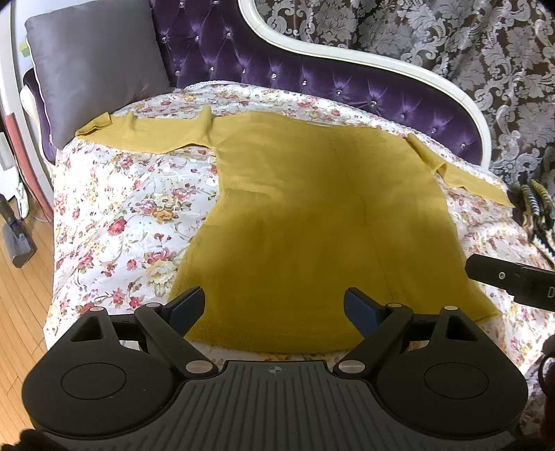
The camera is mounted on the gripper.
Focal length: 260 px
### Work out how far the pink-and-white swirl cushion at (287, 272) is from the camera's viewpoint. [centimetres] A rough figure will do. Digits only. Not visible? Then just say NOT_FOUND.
NOT_FOUND

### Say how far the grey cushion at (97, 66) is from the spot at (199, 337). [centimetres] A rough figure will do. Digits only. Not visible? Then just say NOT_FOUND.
57

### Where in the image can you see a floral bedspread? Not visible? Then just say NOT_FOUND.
(131, 215)

